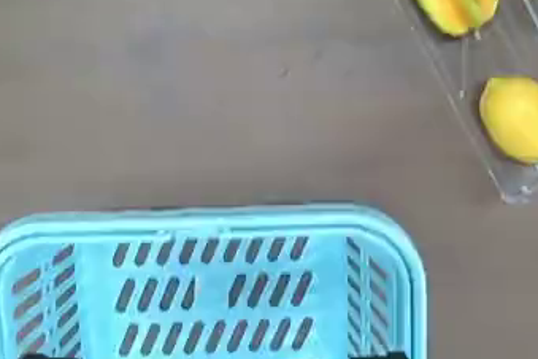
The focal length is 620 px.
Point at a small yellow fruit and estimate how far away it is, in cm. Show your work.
Location: (522, 119)
Edges: (521, 77), (521, 162)
Span in pixels = 162 - 77 = 85 px
Actual span ≈ 7.5 cm
Depth = focal length · actual span / span in pixels = 620 · 7.5 / 85 = 54.7 cm
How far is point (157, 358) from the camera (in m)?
0.618
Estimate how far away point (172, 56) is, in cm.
57.8
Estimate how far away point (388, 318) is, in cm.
47.0
